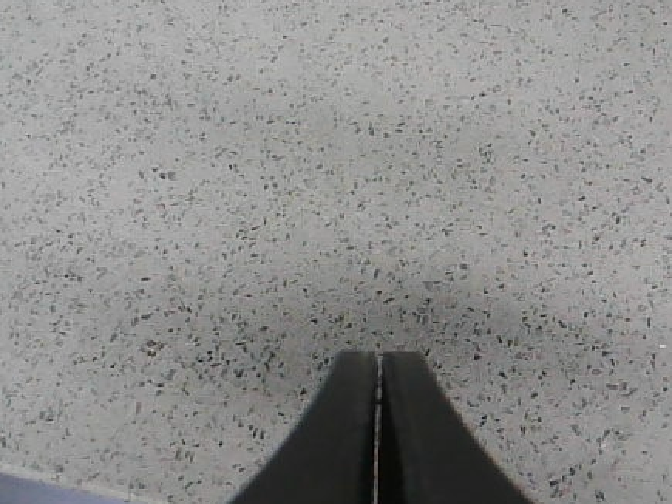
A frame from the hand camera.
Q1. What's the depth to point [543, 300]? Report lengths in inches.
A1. 10.7

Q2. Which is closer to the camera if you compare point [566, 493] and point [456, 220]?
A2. point [566, 493]

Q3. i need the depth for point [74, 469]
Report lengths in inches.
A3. 10.6

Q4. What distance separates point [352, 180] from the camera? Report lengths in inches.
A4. 11.7

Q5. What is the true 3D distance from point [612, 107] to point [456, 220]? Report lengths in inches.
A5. 3.2

